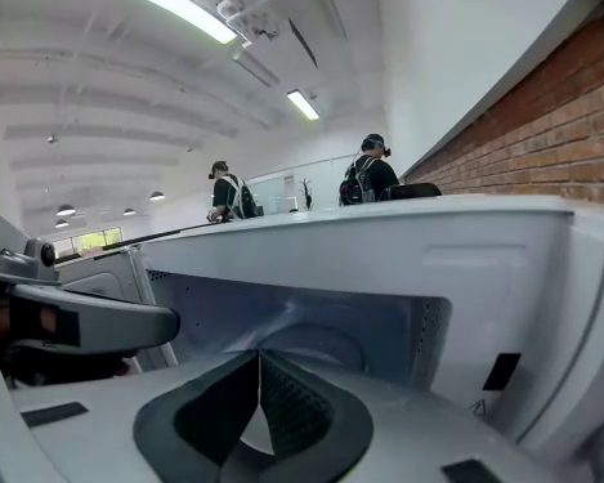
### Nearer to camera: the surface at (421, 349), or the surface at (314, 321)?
surface at (421, 349)

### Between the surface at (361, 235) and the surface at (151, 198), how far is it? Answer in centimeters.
602.3

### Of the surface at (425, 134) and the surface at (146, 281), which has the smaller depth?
surface at (146, 281)

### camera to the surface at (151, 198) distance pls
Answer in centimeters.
429.7

